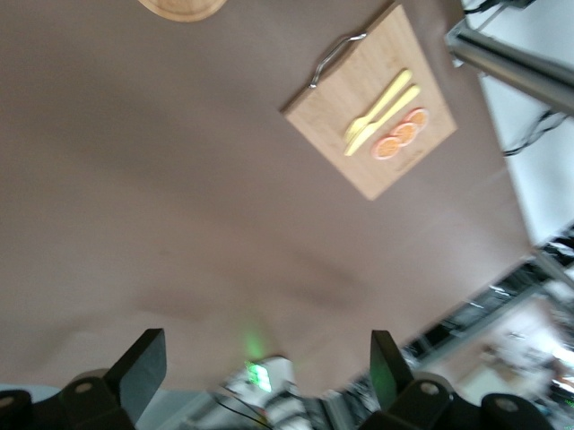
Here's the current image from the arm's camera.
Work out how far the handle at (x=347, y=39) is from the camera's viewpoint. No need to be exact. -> 0.53 m
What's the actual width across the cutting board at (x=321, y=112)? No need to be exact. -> 0.24 m
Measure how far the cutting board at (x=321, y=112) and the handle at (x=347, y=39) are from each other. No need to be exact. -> 0.12 m
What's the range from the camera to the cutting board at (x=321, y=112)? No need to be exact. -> 0.59 m
